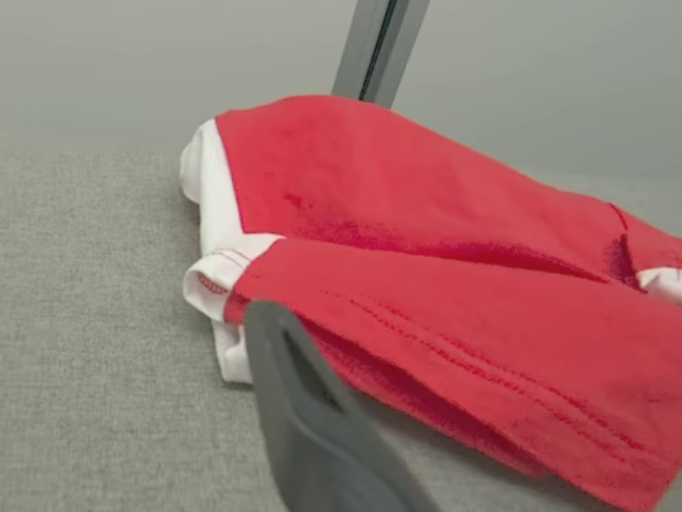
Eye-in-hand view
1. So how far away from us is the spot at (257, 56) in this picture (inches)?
That's 25.5 in.
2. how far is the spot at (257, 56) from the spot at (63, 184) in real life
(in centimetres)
Just about 38.9 cm.
